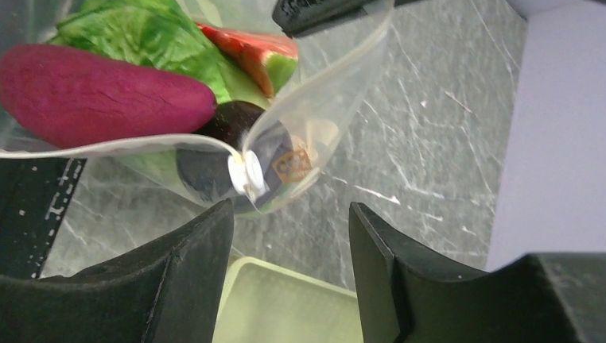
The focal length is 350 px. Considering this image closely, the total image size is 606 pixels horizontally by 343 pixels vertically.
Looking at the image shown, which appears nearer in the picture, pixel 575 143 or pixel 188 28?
pixel 188 28

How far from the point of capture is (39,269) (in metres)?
0.322

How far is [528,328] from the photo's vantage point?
3.7cm

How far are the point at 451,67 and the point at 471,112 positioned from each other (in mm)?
98

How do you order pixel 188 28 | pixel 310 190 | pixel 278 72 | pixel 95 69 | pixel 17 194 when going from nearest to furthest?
pixel 95 69 < pixel 188 28 < pixel 278 72 < pixel 17 194 < pixel 310 190

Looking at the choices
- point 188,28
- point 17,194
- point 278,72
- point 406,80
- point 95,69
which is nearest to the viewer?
point 95,69

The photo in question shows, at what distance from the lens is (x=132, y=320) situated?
0.064 m

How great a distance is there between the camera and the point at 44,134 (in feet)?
0.530

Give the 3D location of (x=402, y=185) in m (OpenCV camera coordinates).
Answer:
(0.162, 0.023, 0.566)

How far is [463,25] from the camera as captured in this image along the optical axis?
0.655 metres

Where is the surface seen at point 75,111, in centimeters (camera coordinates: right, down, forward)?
(-10.0, -2.6, 15.0)

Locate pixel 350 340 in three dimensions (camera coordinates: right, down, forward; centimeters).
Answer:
(7.0, 24.9, 51.0)

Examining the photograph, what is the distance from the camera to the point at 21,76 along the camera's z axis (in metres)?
0.155

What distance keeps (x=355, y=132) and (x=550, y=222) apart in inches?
16.41

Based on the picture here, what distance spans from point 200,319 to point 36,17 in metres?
0.357

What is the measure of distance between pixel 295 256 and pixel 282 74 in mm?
293

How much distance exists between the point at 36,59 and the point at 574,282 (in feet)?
0.662

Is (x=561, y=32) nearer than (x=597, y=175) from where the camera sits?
No

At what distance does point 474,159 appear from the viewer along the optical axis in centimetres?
66.8

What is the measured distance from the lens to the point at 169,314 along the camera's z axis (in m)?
0.082

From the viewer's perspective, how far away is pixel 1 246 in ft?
1.005

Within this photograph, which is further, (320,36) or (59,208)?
(320,36)

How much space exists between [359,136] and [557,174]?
412 millimetres
